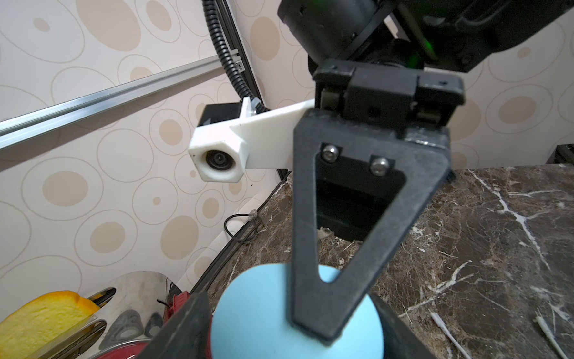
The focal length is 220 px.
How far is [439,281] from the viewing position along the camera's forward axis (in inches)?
13.75

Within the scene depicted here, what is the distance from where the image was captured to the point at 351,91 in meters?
0.097

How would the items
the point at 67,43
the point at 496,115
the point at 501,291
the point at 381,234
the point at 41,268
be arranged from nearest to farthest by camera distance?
1. the point at 381,234
2. the point at 501,291
3. the point at 41,268
4. the point at 67,43
5. the point at 496,115

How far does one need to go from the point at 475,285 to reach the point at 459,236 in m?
0.094

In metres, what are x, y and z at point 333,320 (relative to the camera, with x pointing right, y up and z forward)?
(0.014, -0.041, 0.067)

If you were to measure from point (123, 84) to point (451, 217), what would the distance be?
69.5 cm

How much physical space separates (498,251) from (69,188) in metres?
0.740

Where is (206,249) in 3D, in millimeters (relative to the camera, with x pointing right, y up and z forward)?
(-234, -191, 628)

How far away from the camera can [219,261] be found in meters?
0.594

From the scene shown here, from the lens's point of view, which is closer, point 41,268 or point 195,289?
point 41,268

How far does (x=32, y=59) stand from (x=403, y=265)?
0.701 metres

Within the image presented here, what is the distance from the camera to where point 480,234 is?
1.273 ft

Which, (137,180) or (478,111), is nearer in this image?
(137,180)

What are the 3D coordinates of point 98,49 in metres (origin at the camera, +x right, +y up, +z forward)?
(-0.363, 0.235, 0.414)

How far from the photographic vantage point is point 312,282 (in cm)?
7.3

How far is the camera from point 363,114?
0.101 metres

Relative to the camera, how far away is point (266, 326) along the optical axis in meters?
0.072

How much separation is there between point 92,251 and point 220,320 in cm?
49.2

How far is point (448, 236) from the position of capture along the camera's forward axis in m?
0.407

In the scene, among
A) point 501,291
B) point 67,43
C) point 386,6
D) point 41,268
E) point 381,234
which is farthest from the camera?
point 67,43

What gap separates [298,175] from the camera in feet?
0.303

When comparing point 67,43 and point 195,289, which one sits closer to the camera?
point 67,43

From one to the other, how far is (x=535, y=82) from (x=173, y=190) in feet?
2.730
